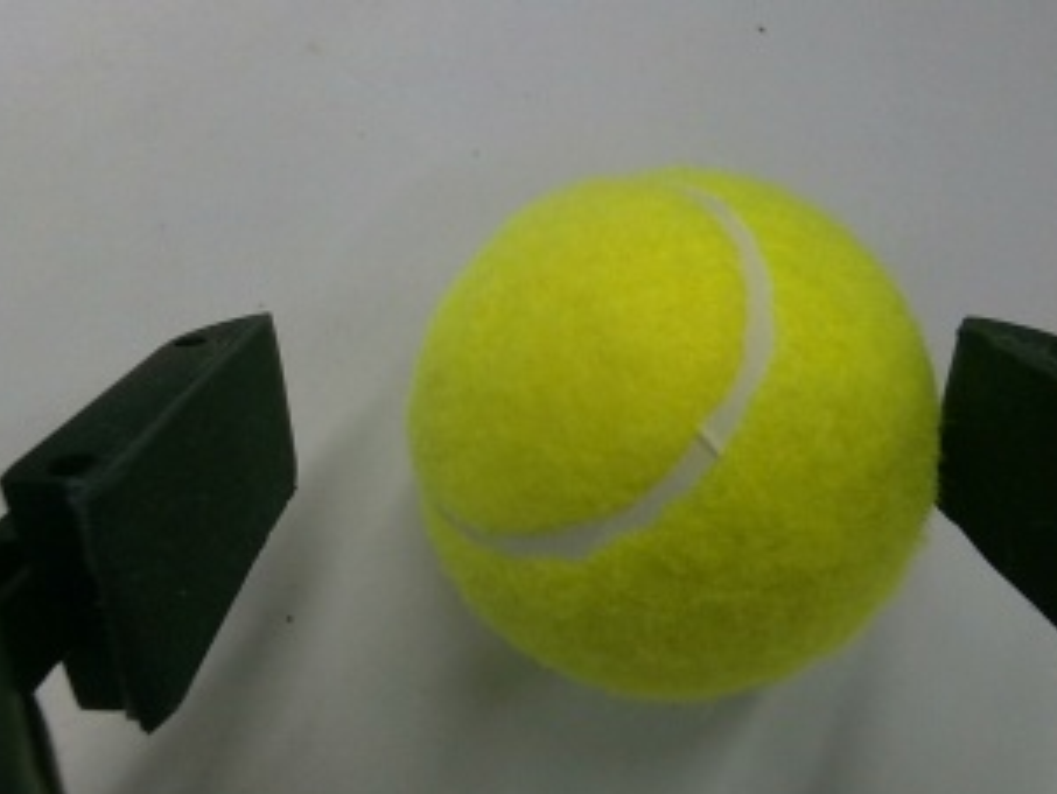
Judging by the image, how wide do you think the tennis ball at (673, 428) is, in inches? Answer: ~2.2in
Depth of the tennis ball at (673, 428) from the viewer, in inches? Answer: ~2.8in
